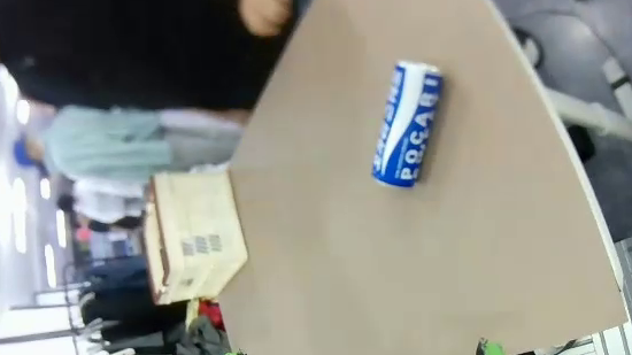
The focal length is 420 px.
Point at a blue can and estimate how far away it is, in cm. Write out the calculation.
Position in the image: (406, 123)
Edges: (394, 186), (422, 63)
Size in the image = sqrt((422 - 394)**2 + (186 - 63)**2) = 126 px
Real size ~ 14.0 cm
Distance from the camera = focal length * real size / size in the image = 420 * 14.0 / 126 = 46.7 cm
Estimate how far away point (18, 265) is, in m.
2.91
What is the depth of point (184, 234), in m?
0.94
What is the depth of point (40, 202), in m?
3.11
